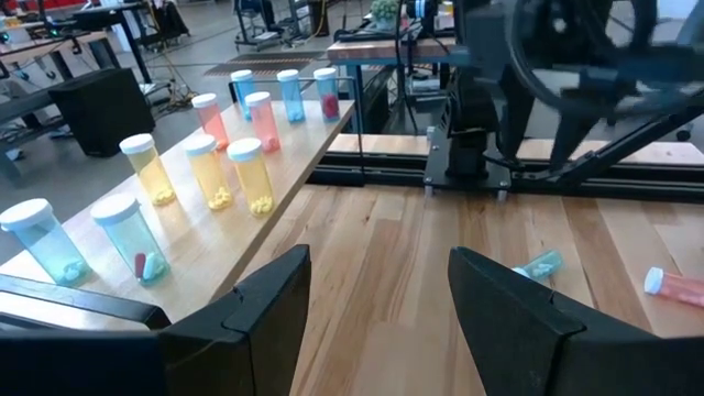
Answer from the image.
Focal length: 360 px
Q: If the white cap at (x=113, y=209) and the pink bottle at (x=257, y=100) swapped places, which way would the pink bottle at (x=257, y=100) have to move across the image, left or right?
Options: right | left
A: left
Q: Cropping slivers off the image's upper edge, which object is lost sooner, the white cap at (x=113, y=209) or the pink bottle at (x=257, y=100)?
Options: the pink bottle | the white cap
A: the pink bottle
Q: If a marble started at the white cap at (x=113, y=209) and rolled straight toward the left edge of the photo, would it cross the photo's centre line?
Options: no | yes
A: no
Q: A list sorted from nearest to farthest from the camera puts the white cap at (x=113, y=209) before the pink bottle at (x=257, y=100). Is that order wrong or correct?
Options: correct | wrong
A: correct
